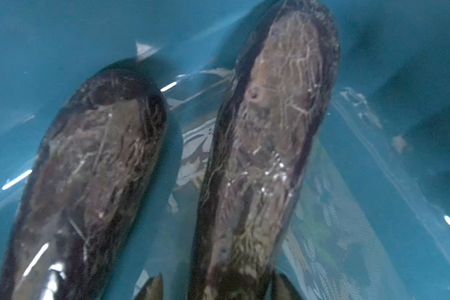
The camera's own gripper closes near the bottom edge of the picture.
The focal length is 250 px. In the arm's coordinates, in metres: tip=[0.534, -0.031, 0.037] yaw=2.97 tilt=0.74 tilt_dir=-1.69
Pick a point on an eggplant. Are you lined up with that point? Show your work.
Eggplant: pixel (268, 159)
Going straight down, the gripper lands at: (216, 291)
Error right in the image ≈ 0.019 m
Error up in the image ≈ 0.044 m
Image right, in the arm's axes = (cos(yaw), sin(yaw)) = (cos(2.97), sin(2.97)) = (-0.985, 0.171)
Image up, in the arm's axes = (-sin(yaw), cos(yaw)) = (-0.171, -0.985)
Move = error right * image right + error up * image up = 0.019 * (-0.985, 0.171) + 0.044 * (-0.171, -0.985) = (-0.026, -0.040) m
New position = tip + move = (0.534, -0.031) + (-0.026, -0.040) = (0.508, -0.071) m
Length of the move = sqrt((-0.026)^2 + (-0.040)^2) = 0.048 m
Lined up (within 0.02 m)? 0.048 >= 0.02, so no
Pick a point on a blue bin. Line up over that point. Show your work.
Blue bin: pixel (436, 44)
Going straight down, the gripper lands at: (216, 291)
Error right in the image ≈ 0.076 m
Error up in the image ≈ 0.079 m
Image right, in the arm's axes = (cos(yaw), sin(yaw)) = (cos(2.97), sin(2.97)) = (-0.985, 0.171)
Image up, in the arm's axes = (-sin(yaw), cos(yaw)) = (-0.171, -0.985)
Move = error right * image right + error up * image up = 0.076 * (-0.985, 0.171) + 0.079 * (-0.171, -0.985) = (-0.088, -0.065) m
New position = tip + move = (0.534, -0.031) + (-0.088, -0.065) = (0.446, -0.096) m
Length of the move = sqrt((-0.088)^2 + (-0.065)^2) = 0.109 m
Lined up to begin with (within 0.02 m)? 0.109 >= 0.02, so no
